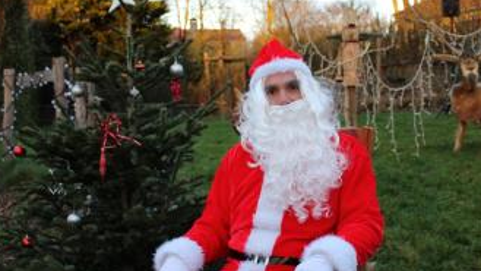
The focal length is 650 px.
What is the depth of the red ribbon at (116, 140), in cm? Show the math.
Opposite edges: (100, 176), (140, 142)
Actual size ≈ 26.1 cm
Apparent size = sqrt((140 - 100)^2 + (176 - 142)^2) = 52 px
Distance = focal length * actual size / apparent size = 650 * 26.1 / 52 = 326.2 cm
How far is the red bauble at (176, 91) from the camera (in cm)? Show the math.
Opposite edges: (174, 77), (177, 101)
Actual size ≈ 21.3 cm
Apparent size = sqrt((177 - 174)^2 + (101 - 77)^2) = 24 px
Distance = focal length * actual size / apparent size = 650 * 21.3 / 24 = 576.9 cm
